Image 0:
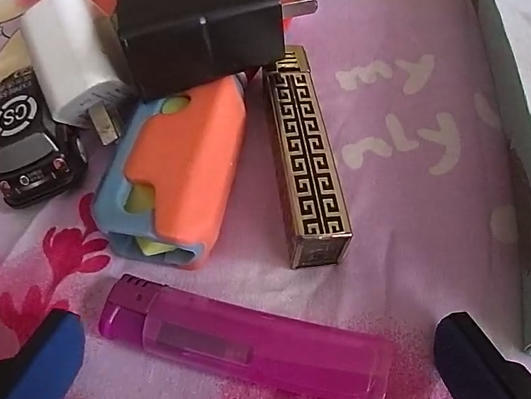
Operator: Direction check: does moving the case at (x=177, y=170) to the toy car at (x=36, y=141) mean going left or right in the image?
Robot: left
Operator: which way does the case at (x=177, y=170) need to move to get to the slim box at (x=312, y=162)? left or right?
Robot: right
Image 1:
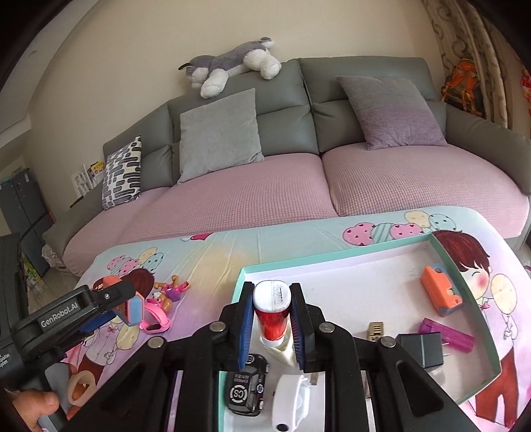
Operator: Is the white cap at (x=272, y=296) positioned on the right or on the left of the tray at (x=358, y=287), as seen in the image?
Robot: left
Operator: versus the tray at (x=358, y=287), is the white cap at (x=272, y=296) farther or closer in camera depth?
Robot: closer
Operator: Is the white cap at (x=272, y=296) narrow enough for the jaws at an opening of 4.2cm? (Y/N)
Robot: Y
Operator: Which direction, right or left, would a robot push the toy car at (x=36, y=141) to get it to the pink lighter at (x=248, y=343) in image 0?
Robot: right
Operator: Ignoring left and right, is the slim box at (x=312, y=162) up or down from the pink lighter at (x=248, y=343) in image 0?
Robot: up
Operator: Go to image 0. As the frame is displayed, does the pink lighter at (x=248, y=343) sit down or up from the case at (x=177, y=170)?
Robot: down
